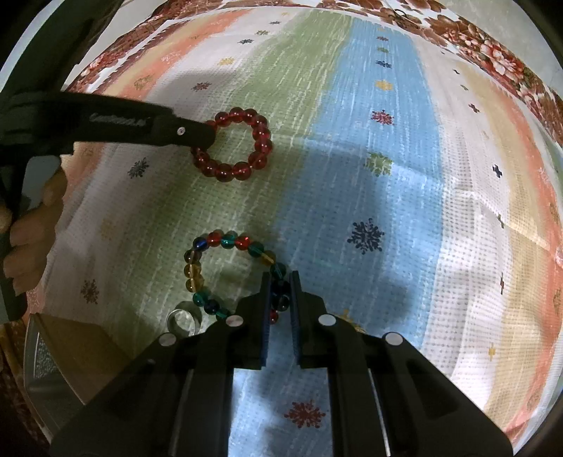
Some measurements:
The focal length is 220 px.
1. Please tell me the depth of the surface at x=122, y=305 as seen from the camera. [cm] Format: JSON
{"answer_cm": 12.1}
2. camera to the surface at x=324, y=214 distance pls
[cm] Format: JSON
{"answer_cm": 13.5}
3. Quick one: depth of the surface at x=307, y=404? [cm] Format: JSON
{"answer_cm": 9.4}
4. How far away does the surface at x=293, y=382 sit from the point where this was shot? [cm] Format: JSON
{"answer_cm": 10.1}
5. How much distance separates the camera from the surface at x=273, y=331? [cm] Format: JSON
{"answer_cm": 11.3}
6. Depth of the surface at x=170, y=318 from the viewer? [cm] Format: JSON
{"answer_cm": 11.9}
